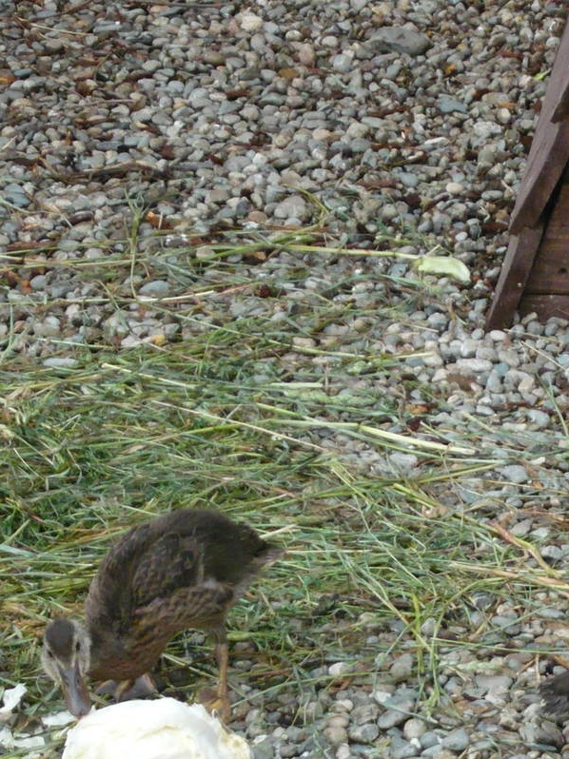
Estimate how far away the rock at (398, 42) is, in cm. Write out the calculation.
Edge pixels: (368, 37), (430, 42)
True span ~ 8.1 cm
Span in pixels = sqrt((430 - 368)**2 + (42 - 37)**2) = 62 px
Focal length ~ 4390 px
Distance from the camera = focal length * true span / span in pixels = 4390 * 8.1 / 62 = 573.5 cm
